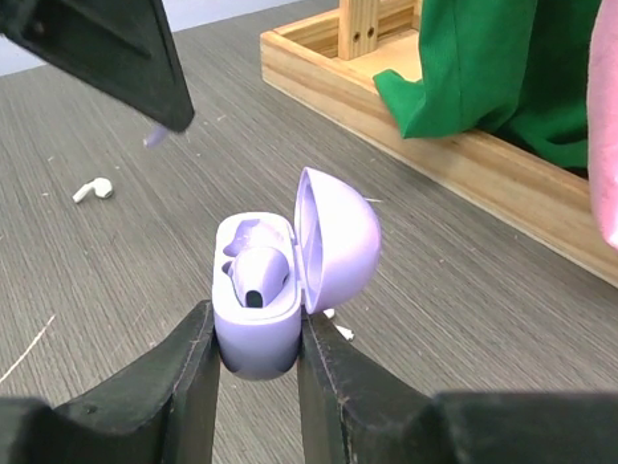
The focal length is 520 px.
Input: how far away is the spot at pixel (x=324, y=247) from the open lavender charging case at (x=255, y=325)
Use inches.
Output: 0.9
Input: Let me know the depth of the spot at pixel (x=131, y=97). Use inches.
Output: 8.8
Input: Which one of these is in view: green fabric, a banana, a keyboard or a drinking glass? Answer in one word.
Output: Fabric
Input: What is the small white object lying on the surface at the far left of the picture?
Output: A wireless earbud
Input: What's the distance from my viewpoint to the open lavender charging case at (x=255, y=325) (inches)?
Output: 4.3
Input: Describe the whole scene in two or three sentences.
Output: Black gripper fingers hold an open lavender earbud case above a grey, wood-grained surface. A white earbud lies to the left and small white pieces are partly hidden behind the case. At the upper right is a light wooden frame with green fabric draped over it and something pink at the edge.
